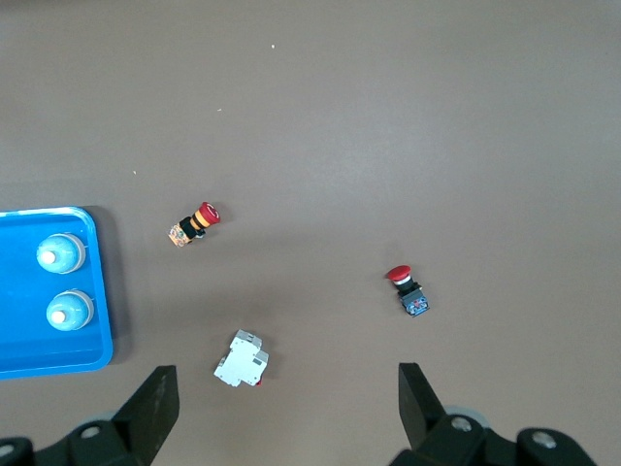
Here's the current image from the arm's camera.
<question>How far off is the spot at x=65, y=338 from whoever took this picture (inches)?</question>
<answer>That's 24 in.</answer>
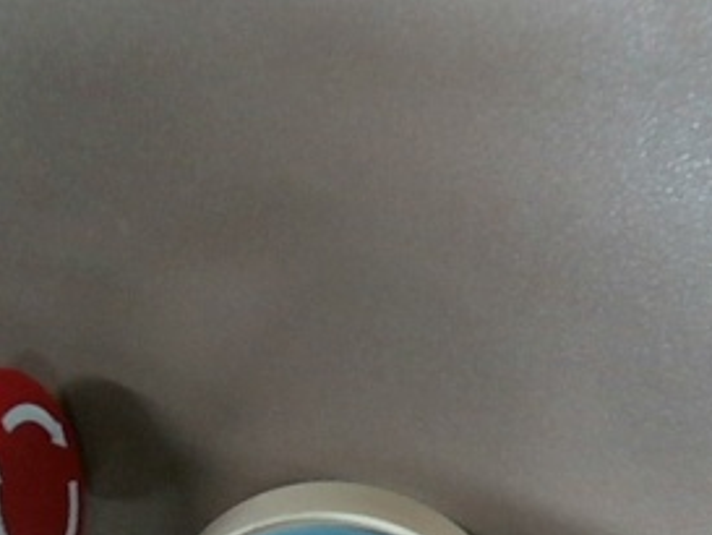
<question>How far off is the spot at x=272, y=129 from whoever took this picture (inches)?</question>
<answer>That's 6 in.</answer>
